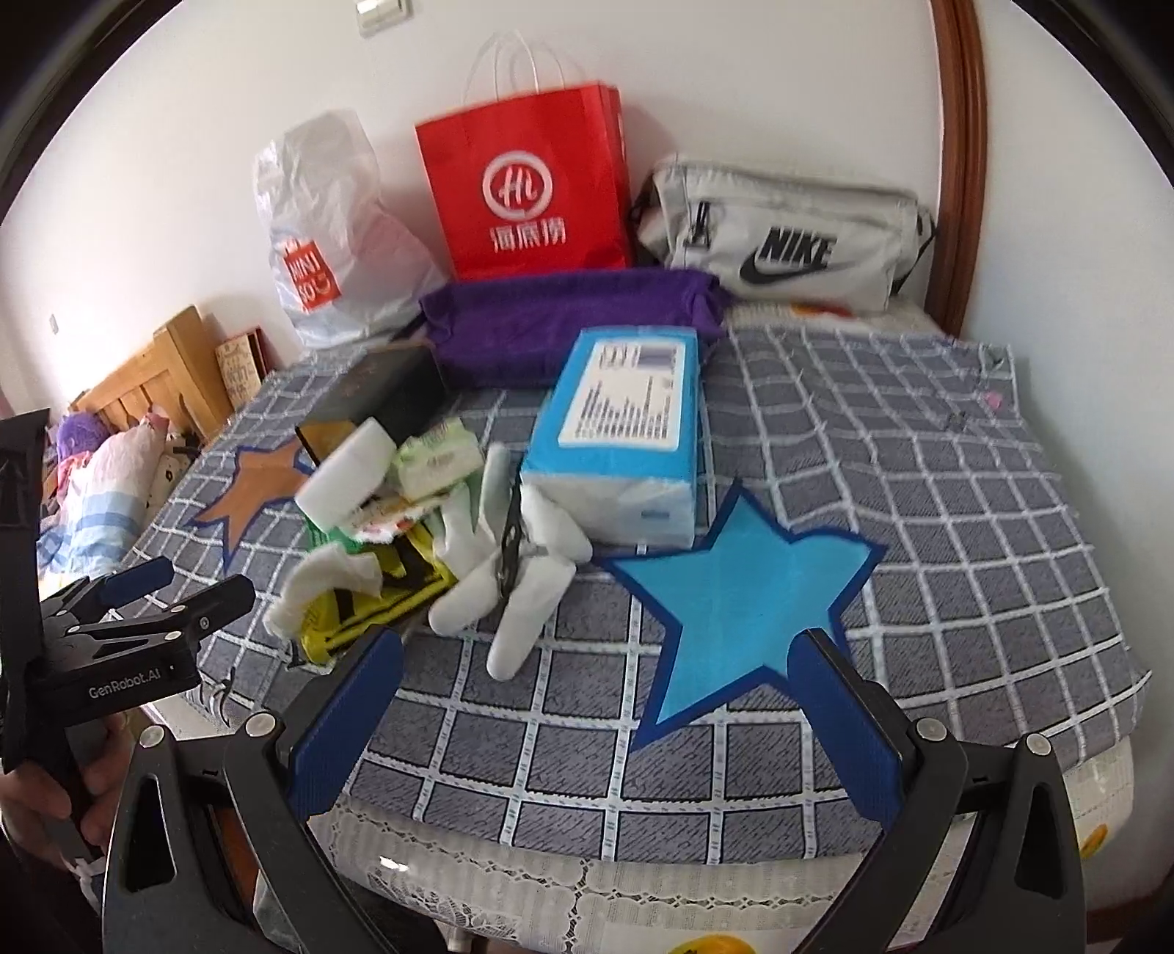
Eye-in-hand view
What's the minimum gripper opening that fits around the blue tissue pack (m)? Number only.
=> 0.090
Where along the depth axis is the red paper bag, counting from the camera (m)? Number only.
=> 0.422
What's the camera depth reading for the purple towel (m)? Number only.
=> 0.473
